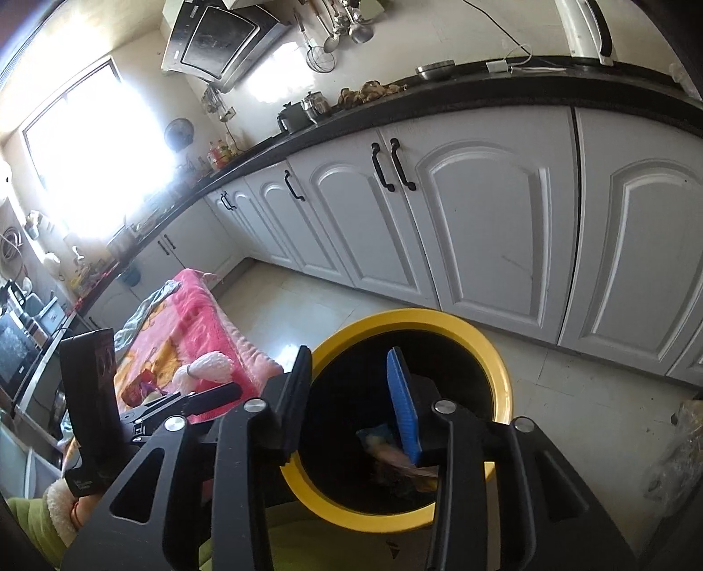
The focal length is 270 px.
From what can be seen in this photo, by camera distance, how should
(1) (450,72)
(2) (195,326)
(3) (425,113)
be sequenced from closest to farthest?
(3) (425,113) → (2) (195,326) → (1) (450,72)

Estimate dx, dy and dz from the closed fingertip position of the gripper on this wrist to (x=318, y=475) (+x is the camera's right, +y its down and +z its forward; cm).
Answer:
(-3.9, 19.1, 14.2)

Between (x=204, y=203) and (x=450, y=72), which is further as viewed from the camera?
(x=204, y=203)

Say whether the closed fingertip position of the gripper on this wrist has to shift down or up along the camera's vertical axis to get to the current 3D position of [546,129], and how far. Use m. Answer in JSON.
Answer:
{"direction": "up", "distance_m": 0.283}

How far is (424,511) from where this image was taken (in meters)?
0.166

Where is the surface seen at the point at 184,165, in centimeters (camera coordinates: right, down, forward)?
(-144.9, -108.3, 186.1)

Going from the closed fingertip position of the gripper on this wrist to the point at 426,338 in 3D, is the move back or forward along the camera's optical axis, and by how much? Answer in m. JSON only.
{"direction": "forward", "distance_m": 0.210}

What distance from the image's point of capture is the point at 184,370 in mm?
315

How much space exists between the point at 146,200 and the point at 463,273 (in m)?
2.397

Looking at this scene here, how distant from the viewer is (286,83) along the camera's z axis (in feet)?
3.854

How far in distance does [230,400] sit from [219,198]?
1.577 metres

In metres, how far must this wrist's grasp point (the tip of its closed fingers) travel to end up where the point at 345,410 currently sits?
0.306

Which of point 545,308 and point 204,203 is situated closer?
point 545,308

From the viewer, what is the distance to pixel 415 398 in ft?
0.282

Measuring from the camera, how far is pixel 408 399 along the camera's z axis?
0.284 feet

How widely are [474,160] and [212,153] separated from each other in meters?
2.077

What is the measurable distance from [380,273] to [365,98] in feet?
2.197

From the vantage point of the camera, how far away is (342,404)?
38.8 centimetres

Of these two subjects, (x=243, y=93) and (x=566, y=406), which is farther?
(x=243, y=93)

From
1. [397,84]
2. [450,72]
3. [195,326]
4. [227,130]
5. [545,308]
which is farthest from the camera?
[227,130]

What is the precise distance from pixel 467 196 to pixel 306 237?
73.7 centimetres

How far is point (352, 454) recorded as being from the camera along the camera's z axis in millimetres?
383

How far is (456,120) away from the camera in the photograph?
37.7 cm

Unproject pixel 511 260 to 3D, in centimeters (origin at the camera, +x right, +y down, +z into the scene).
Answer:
(35.7, -6.3, 51.7)

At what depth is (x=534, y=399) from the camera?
56.3cm

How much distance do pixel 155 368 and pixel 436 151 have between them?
0.701 m

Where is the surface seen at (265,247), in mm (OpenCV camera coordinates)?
(-505, -251, 1561)
